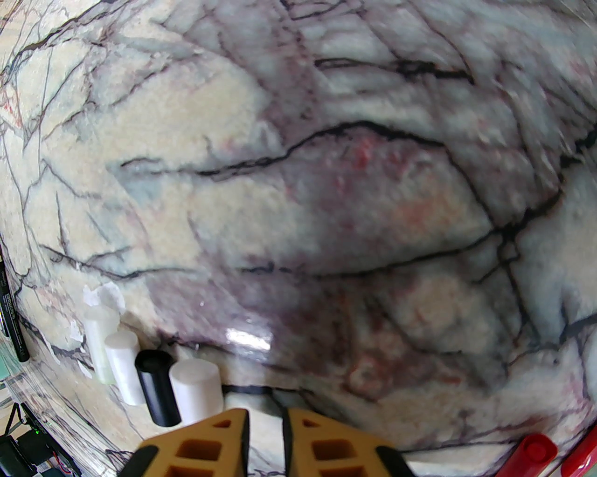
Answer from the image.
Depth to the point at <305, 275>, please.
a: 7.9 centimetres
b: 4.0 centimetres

a

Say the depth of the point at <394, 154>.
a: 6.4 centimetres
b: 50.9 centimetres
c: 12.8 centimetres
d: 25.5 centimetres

a

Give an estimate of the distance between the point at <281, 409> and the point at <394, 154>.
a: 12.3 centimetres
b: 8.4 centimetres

b

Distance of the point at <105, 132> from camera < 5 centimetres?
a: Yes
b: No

b

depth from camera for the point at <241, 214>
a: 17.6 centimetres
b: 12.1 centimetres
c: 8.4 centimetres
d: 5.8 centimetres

c

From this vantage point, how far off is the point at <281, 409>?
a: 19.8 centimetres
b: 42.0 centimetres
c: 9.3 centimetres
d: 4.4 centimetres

c

